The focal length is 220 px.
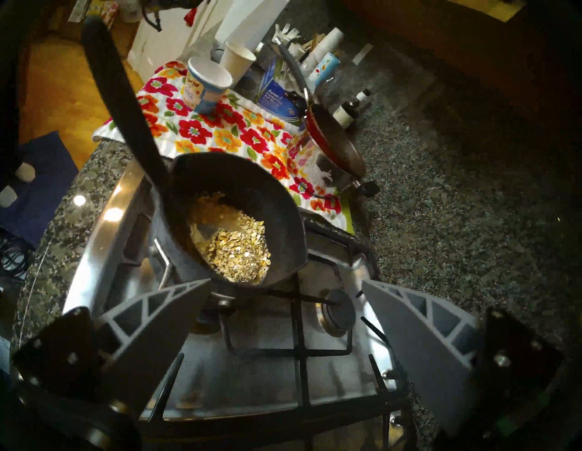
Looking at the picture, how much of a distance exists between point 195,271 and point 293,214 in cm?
14.0

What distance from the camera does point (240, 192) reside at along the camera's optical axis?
28.0 centimetres

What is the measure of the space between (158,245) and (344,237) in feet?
1.26

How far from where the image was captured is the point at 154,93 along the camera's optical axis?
39.8cm

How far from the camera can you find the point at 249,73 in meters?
0.73

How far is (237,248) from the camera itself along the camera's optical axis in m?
0.26

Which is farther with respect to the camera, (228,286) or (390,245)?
(390,245)

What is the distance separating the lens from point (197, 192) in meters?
0.25

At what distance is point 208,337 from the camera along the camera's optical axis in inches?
9.22

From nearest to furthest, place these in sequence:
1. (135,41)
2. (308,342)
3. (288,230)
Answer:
(288,230), (308,342), (135,41)

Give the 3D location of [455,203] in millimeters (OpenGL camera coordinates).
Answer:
(361, 44, -436)

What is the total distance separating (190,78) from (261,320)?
449mm

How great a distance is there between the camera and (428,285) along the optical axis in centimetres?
43.5

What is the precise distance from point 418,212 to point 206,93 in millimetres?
533

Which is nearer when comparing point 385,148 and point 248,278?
point 248,278

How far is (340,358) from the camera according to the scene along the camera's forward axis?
318mm

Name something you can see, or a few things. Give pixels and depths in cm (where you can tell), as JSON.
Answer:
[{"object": "oats", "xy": [235, 249], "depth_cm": 26.2}, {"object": "spoon", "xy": [126, 103]}]

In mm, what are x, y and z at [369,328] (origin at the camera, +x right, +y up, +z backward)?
(151, -193, -390)
